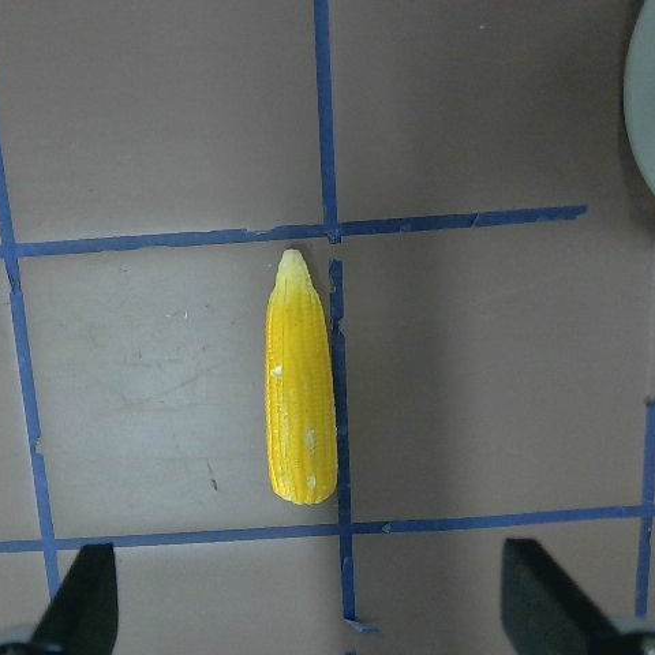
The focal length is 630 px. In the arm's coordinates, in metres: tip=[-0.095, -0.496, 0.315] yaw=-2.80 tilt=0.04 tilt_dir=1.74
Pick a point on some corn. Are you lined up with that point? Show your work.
Corn: pixel (300, 397)
Going straight down, the gripper lands at: (278, 353)
Offset right in the image ≈ 0.015 m
Offset up in the image ≈ -0.031 m
Image right, in the arm's axes = (cos(yaw), sin(yaw)) = (cos(-2.80), sin(-2.80)) = (-0.942, -0.335)
Image up, in the arm's axes = (-sin(yaw), cos(yaw)) = (0.335, -0.942)
Move = offset right · image right + offset up · image up = 0.015 · (-0.942, -0.335) + (-0.031) · (0.335, -0.942) = (-0.025, 0.024) m
New position = tip + move = (-0.095, -0.496) + (-0.025, 0.024) = (-0.120, -0.472) m
Length of the move = √((-0.025)² + 0.024²) = 0.035 m
Lined up (within 0.02 m)? 0.035 ≥ 0.02, so no
